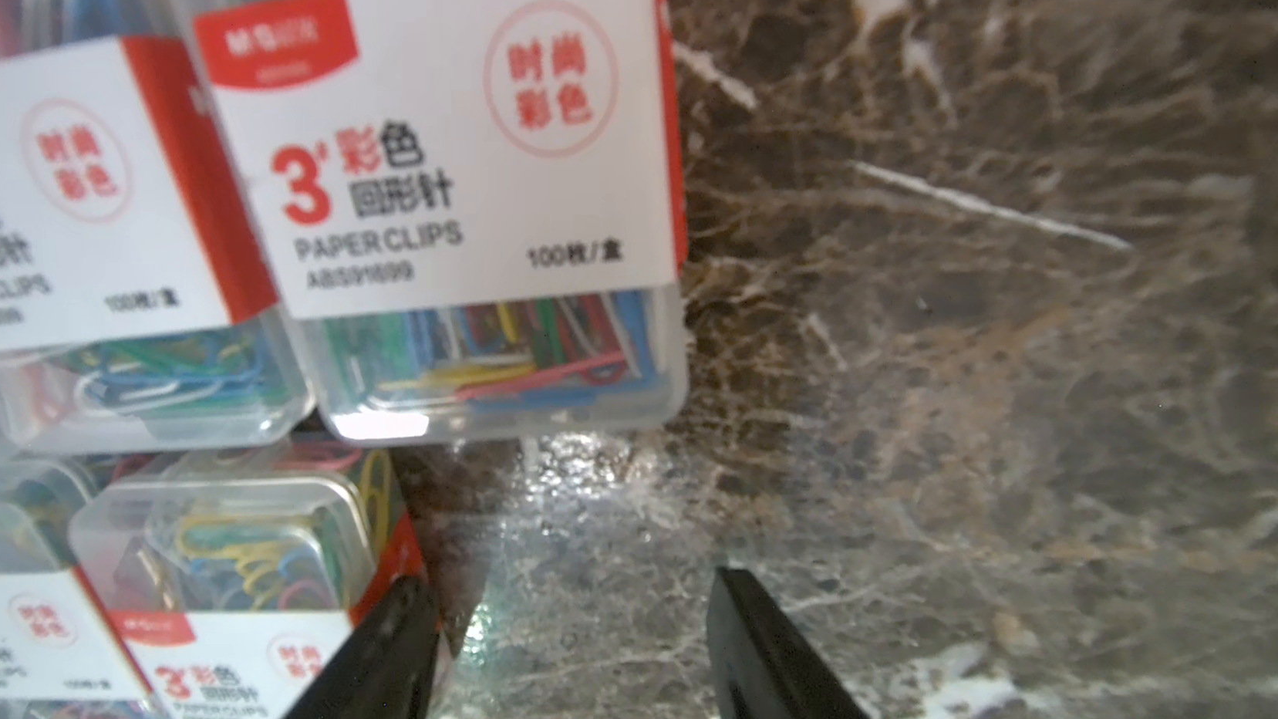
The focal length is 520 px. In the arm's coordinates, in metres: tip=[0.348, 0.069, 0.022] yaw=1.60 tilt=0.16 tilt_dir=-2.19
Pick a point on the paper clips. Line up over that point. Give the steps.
Paper clips: at (460, 165)
Spot straight below the gripper: (582, 547)
Gap right in the image: about -0.011 m
Gap up in the image: about 0.074 m
Image right, in the arm's axes = (cos(yaw), sin(yaw)) = (cos(1.60), sin(1.60)) = (-0.029, 1.000)
Image up, in the arm's axes = (-sin(yaw), cos(yaw)) = (-1.000, -0.029)
Move = gap right * image right + gap up * image up = -0.011 * (-0.029, 1.000) + 0.074 * (-1.000, -0.029) = (-0.074, -0.013) m
Goal = tip + move = (0.348, 0.069) + (-0.074, -0.013) = (0.274, 0.056) m
Distance to move = sqrt((-0.074)^2 + (-0.013)^2) = 0.075 m
Lined up before moving (within 0.02 m)? 0.075 >= 0.02, so no
